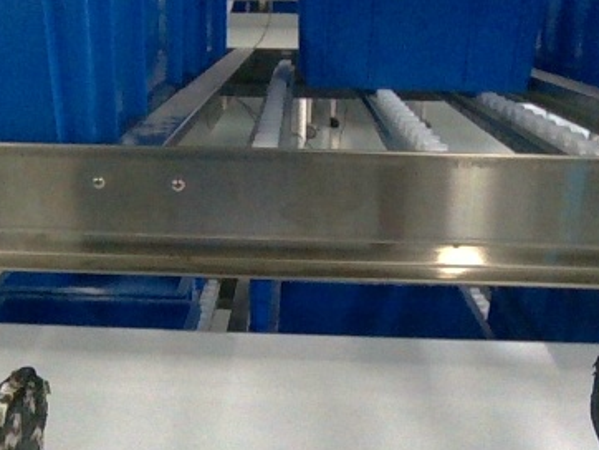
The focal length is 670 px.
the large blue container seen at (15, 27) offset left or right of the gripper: Left: 6.9 inches.
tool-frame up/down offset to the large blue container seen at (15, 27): Down: 1.4 inches.
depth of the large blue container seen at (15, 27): 17.5 inches.
